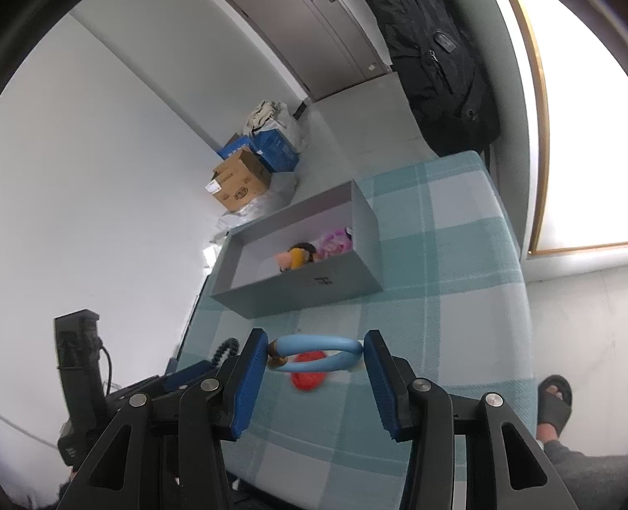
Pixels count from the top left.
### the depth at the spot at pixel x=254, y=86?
From the lens, the spot at pixel x=254, y=86 is about 168.7 centimetres away.

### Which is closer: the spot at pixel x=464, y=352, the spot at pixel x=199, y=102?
Of the spot at pixel x=464, y=352 and the spot at pixel x=199, y=102, nearest the camera position is the spot at pixel x=464, y=352.

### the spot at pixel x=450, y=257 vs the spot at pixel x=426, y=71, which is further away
Of the spot at pixel x=450, y=257 and the spot at pixel x=426, y=71, the more remote from the camera is the spot at pixel x=426, y=71.

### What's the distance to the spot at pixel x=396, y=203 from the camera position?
The distance from the camera to the spot at pixel x=396, y=203 comes out to 27.9 centimetres.

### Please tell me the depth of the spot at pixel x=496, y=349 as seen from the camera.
The spot at pixel x=496, y=349 is at a depth of 13.5 centimetres.

